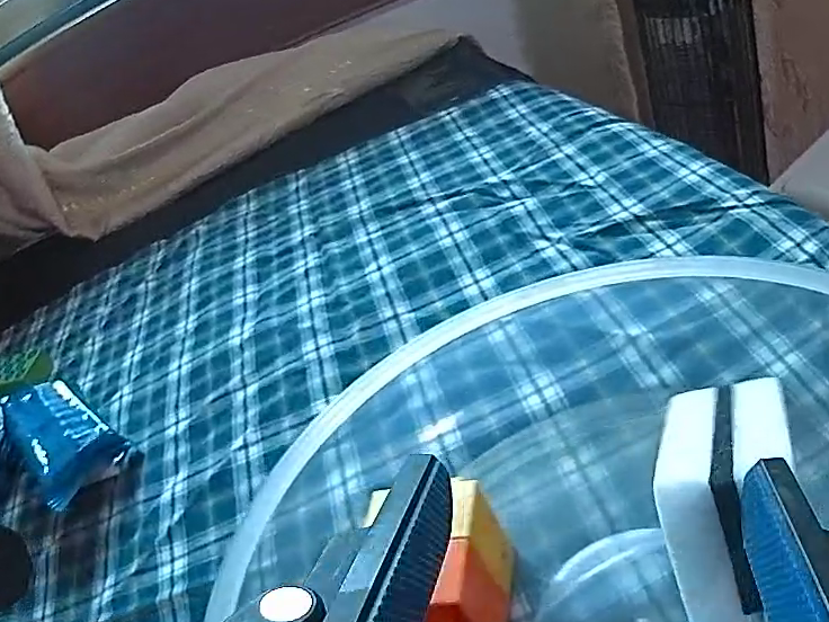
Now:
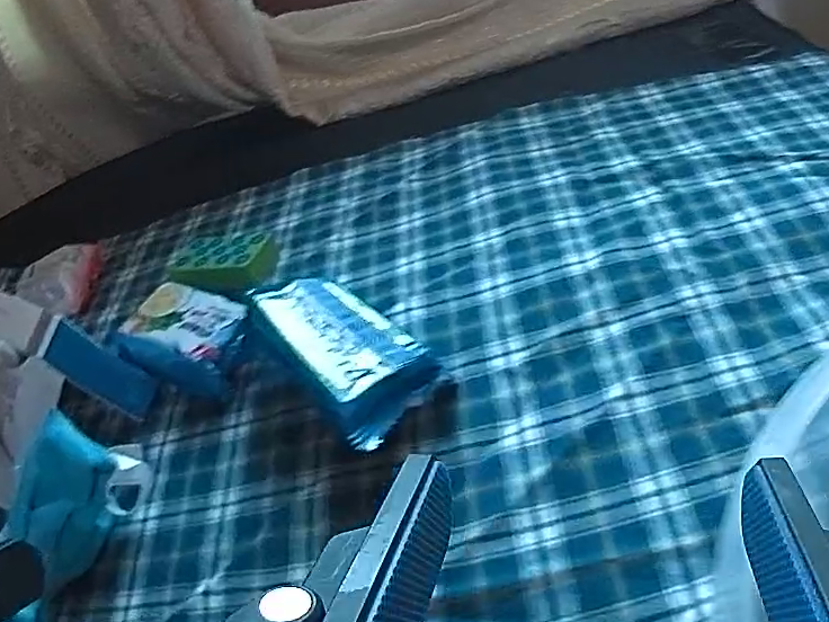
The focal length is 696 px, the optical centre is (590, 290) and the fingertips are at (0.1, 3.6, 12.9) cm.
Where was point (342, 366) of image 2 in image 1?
[49, 450]
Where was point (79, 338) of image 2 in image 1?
out of view
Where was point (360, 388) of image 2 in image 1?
[57, 465]
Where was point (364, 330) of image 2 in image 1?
[72, 418]
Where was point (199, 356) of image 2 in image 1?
out of view
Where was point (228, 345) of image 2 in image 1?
[0, 446]
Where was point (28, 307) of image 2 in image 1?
out of view
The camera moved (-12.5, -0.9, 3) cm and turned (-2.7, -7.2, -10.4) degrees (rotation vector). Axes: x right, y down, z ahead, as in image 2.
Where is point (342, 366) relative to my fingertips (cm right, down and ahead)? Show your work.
In image 1: (49, 450)
Lens distortion: too large to triangulate
Depth ≈ 22.4 cm
Right of the camera ≈ -8.4 cm
Down from the camera ≈ 2.6 cm
From the fingertips = (right, down, depth) - fingertips = (-8.4, 2.6, 22.4) - (0.1, 3.6, 12.9) = (-8.5, -1.0, 9.5) cm
Between the fingers? no
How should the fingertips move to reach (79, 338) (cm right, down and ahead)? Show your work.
In image 1: out of view, so can't triangulate
Depth ≈ 22.3 cm
Right of the camera ≈ -20.5 cm
Down from the camera ≈ 1.9 cm
From the fingertips = (right, down, depth) - fingertips = (-20.5, 1.9, 22.3) - (0.1, 3.6, 12.9) = (-20.6, -1.7, 9.4) cm
Between the fingers? no
